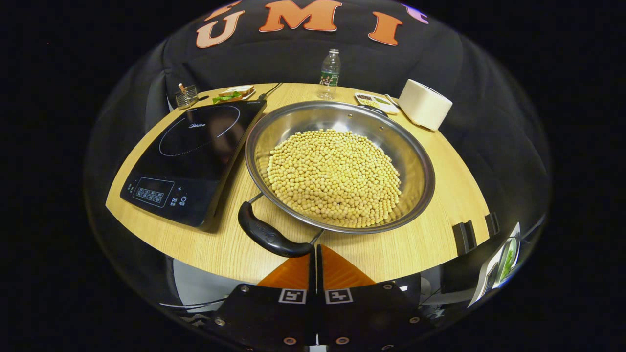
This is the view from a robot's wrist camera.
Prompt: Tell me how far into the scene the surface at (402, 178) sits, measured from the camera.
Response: 22.7 cm

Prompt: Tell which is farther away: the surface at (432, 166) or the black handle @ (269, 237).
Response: the surface at (432, 166)

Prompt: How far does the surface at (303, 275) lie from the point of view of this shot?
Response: 8.8 cm

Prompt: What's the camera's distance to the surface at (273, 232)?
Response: 11.5 cm

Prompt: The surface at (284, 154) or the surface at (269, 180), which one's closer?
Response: the surface at (269, 180)

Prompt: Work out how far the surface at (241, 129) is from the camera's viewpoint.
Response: 23.8 cm

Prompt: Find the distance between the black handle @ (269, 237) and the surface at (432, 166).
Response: 22.6 cm

